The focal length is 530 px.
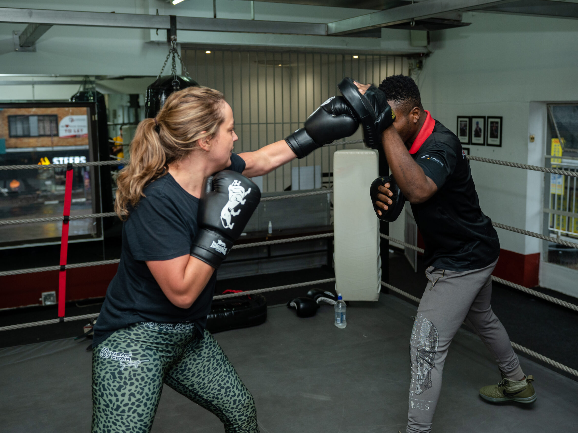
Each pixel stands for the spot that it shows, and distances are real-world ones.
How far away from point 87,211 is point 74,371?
7.25 ft

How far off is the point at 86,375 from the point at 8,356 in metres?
0.50

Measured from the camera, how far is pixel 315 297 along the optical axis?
336 centimetres

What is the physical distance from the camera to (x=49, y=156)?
4326mm

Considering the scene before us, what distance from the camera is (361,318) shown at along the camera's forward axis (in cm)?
314

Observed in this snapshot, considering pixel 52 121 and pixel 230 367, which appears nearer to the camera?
pixel 230 367

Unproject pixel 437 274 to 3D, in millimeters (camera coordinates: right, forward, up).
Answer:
(520, 1851, -202)

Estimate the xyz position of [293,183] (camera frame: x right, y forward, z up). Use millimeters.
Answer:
(45, 5434, 332)

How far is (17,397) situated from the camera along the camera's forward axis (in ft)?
7.58

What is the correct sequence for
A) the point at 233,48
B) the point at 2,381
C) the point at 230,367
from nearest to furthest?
the point at 230,367, the point at 2,381, the point at 233,48

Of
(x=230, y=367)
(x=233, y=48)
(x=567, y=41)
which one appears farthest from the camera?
(x=233, y=48)

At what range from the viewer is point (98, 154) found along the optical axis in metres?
4.39

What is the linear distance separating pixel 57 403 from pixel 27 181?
258 centimetres

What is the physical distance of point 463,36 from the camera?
16.7 feet

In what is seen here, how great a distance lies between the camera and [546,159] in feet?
15.0

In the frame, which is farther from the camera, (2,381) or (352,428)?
(2,381)

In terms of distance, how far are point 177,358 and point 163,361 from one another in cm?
7

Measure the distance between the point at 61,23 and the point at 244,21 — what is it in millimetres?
914

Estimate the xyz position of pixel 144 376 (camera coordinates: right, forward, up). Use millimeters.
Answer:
(-336, 1247, -373)

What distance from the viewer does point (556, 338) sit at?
360cm

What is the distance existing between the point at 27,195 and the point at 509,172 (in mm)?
4099

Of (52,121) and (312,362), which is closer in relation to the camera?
(312,362)

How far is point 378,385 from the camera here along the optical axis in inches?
92.3
